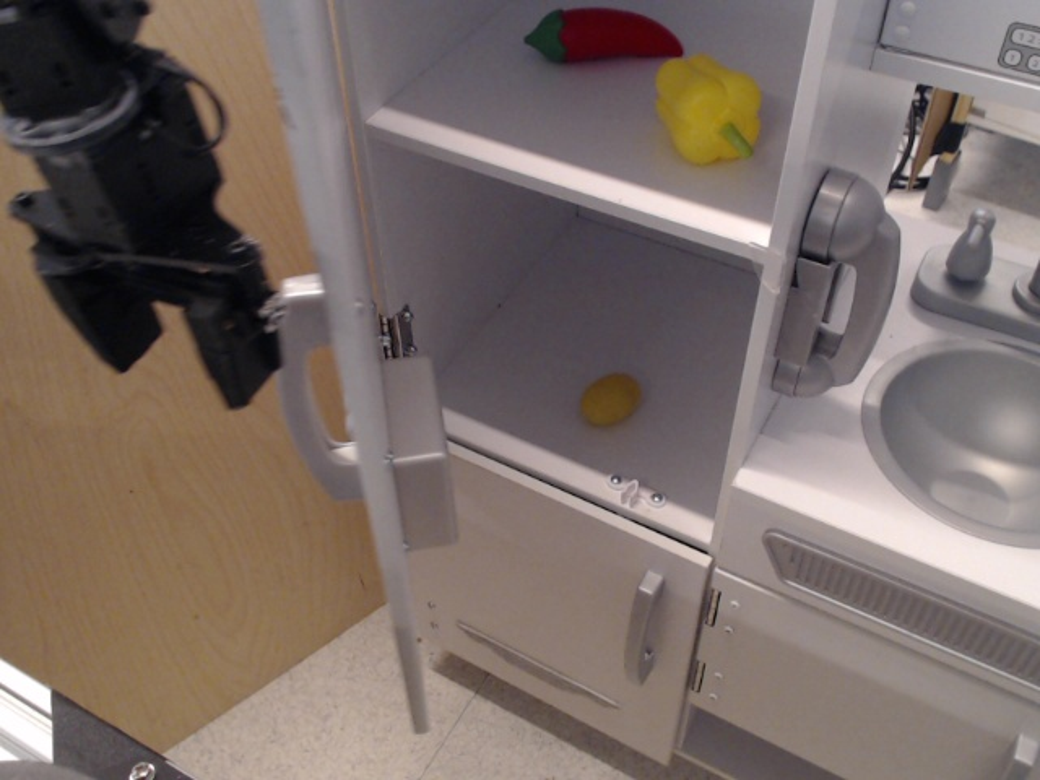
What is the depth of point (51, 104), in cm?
27.8
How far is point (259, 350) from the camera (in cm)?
35.1
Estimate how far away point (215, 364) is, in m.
0.333
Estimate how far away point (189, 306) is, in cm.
31.4
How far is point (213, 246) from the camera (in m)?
0.308
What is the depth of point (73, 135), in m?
0.277
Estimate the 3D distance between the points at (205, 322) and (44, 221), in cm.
6.8
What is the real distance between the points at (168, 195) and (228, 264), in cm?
3.7
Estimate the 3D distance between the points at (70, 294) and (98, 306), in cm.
1.3
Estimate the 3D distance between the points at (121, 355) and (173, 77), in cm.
11.3
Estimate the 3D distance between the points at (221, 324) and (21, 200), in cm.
9.0
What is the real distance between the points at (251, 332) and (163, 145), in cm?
6.9
